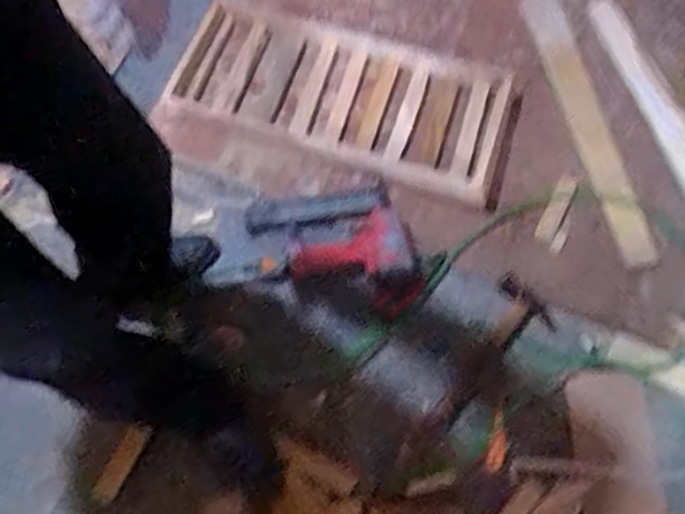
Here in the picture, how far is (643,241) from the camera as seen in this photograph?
132.3 cm

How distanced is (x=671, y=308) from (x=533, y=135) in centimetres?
47.1

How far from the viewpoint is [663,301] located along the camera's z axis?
1.26 meters

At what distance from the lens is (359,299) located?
48.85 inches

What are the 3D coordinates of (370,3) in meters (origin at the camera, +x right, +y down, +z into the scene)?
(0.070, -0.627, 1.535)

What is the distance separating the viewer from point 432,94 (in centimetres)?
144.0

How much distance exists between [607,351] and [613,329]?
0.07m

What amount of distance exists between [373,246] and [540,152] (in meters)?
0.46

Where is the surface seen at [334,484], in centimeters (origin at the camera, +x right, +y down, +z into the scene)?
(-1.5, 41.7, 114.2)

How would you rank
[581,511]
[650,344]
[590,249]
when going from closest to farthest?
[581,511] < [650,344] < [590,249]

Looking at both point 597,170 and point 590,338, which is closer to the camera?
point 590,338

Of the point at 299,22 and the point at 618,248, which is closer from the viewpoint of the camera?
the point at 618,248

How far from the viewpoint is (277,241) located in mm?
1297

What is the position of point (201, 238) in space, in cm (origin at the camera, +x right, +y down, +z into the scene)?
(-29.7, -3.9, 130.9)

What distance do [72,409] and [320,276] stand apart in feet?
1.75

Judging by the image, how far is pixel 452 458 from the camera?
1.16 metres

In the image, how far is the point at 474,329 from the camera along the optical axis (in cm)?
125.7

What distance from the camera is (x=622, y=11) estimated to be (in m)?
1.55

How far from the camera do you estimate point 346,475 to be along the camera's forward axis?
115.0 cm

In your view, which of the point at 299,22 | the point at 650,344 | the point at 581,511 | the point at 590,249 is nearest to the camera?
the point at 581,511

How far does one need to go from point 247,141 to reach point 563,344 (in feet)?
2.60

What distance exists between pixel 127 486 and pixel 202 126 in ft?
2.43

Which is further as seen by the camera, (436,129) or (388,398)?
(436,129)
